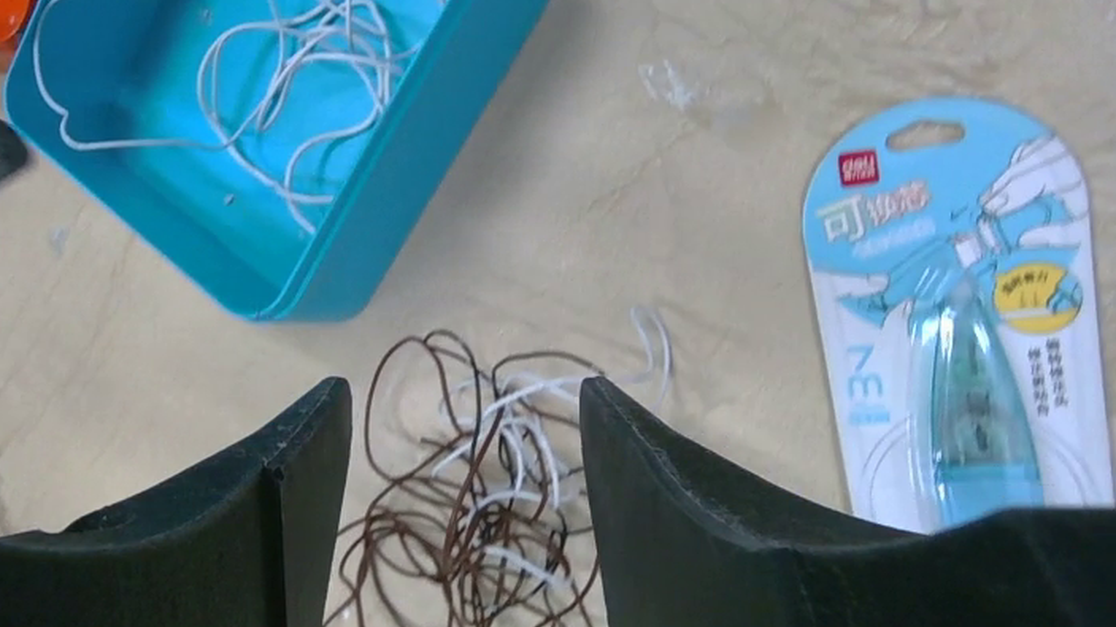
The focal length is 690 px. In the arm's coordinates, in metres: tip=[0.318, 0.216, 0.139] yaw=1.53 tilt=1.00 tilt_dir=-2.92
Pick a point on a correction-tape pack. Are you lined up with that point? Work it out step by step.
Correction-tape pack: pixel (946, 203)
Where the gripper would land, going straight down: (590, 375)
Offset right in the image ≈ 0.120 m
Offset up in the image ≈ 0.057 m
Image right, in the arm's axes = (cos(yaw), sin(yaw)) = (cos(1.53), sin(1.53)) = (0.041, 0.999)
Image up, in the arm's axes = (-sin(yaw), cos(yaw)) = (-0.999, 0.041)
Move = offset right * image right + offset up * image up = 0.120 * (0.041, 0.999) + 0.057 * (-0.999, 0.041) = (-0.052, 0.122) m
New position = tip + move = (0.318, 0.216) + (-0.052, 0.122) = (0.266, 0.338) m
Distance to move = sqrt((-0.052)^2 + 0.122^2) = 0.133 m
Lined up (within 0.02 m)? 0.133 >= 0.02, so no
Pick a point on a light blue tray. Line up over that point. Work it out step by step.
Light blue tray: pixel (124, 45)
Where the gripper would land, going straight down: (590, 375)
Offset right in the image ≈ -0.229 m
Offset up in the image ≈ 0.162 m
Image right, in the arm's axes = (cos(yaw), sin(yaw)) = (cos(1.53), sin(1.53)) = (0.041, 0.999)
Image up, in the arm's axes = (-sin(yaw), cos(yaw)) = (-0.999, 0.041)
Move = offset right * image right + offset up * image up = -0.229 * (0.041, 0.999) + 0.162 * (-0.999, 0.041) = (-0.171, -0.222) m
New position = tip + move = (0.318, 0.216) + (-0.171, -0.222) = (0.147, -0.006) m
Distance to move = sqrt((-0.171)^2 + (-0.222)^2) = 0.280 m
Lined up before moving (within 0.02 m)? 0.280 >= 0.02, so no
